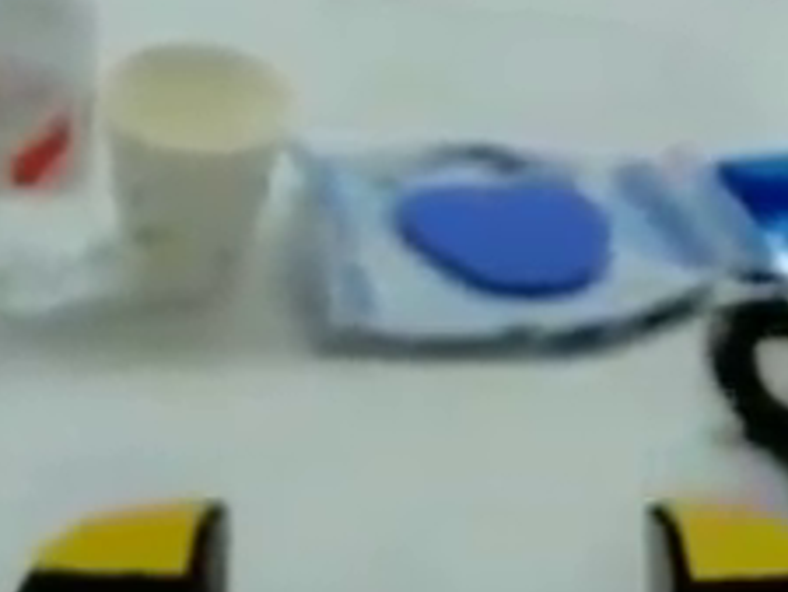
Q: Can you estimate how long the cream paper cup at pixel (194, 113) is?
A: Approx. 9.5 cm
Q: What is the distance between the camera and the cream paper cup at pixel (194, 113)?
A: Approx. 24.6 cm
